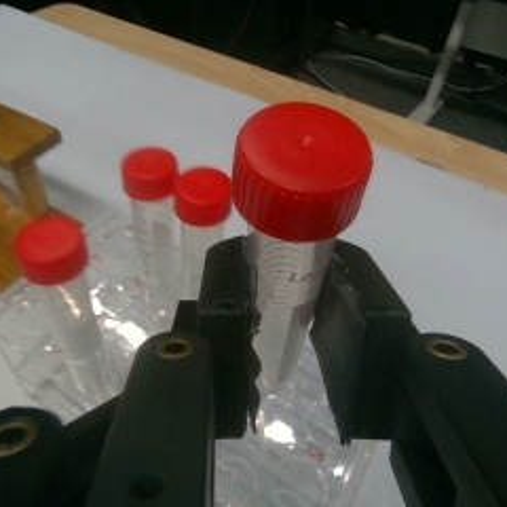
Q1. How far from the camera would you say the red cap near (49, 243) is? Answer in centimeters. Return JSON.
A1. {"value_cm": 13.7}

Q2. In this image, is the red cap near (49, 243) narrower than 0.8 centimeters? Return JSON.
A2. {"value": false}

